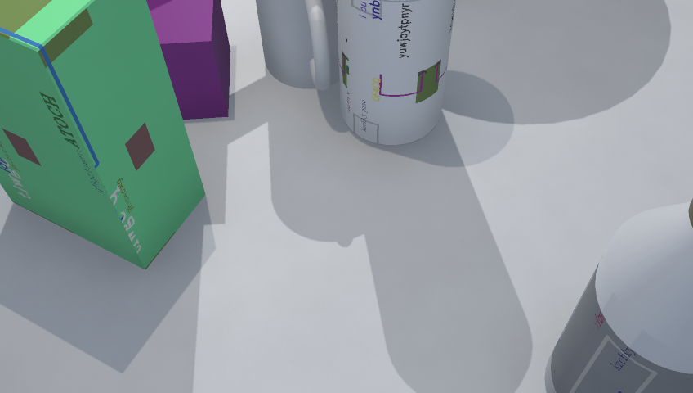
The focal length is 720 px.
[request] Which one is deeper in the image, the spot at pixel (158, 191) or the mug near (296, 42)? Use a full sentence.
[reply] Of the pair the mug near (296, 42) and the spot at pixel (158, 191), the one farther out is the mug near (296, 42).
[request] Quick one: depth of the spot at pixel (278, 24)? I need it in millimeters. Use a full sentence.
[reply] The spot at pixel (278, 24) is at a depth of 450 mm.
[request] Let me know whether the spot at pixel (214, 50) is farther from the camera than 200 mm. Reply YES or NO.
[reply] YES
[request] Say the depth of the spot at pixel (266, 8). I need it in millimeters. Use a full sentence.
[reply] In camera coordinates, the spot at pixel (266, 8) has a depth of 447 mm.
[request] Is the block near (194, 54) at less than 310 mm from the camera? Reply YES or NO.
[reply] NO
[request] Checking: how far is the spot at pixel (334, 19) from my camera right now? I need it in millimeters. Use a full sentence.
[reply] In this image, the depth of the spot at pixel (334, 19) is roughly 448 mm.
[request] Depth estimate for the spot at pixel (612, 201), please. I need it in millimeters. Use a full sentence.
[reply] The estimated depth of the spot at pixel (612, 201) from the camera is 432 mm.
